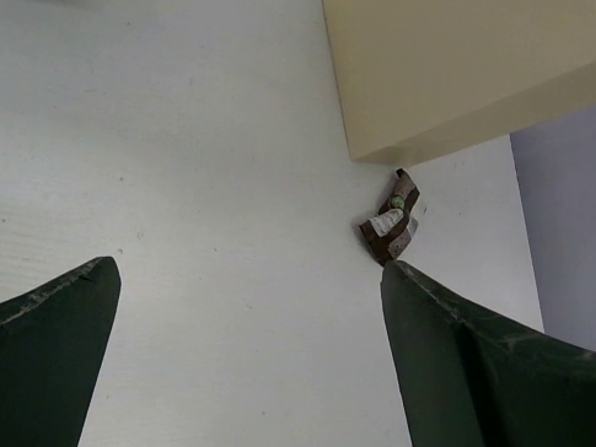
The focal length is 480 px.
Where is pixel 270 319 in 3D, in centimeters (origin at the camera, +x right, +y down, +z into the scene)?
(-2.4, 8.4, 42.1)

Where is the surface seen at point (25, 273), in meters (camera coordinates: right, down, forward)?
(-0.177, 0.032, 0.300)

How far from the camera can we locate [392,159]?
0.560 m

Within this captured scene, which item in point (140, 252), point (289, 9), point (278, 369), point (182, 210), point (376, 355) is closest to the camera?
point (140, 252)

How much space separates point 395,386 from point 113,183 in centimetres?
34.6

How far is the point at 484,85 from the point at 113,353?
375mm

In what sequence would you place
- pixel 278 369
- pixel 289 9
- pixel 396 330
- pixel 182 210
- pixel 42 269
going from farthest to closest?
1. pixel 289 9
2. pixel 278 369
3. pixel 182 210
4. pixel 42 269
5. pixel 396 330

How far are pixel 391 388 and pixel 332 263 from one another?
14.3 cm

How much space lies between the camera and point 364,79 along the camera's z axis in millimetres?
527

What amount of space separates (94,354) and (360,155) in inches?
17.30

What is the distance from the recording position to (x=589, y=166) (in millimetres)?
793

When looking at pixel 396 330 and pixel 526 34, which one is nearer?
pixel 396 330

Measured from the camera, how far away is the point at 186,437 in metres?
0.347

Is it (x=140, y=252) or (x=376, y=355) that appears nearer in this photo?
(x=140, y=252)

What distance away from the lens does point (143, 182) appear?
14.55 inches

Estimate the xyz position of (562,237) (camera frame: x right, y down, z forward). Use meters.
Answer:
(0.425, 0.023, 0.804)

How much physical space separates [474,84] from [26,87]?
36.8cm

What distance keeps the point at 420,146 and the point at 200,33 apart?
25.8 cm

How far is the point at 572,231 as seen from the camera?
796 mm

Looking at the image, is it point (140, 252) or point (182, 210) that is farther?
point (182, 210)

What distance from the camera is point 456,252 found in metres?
0.641

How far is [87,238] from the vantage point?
332mm

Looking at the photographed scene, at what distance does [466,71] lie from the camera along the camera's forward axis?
44.3 centimetres
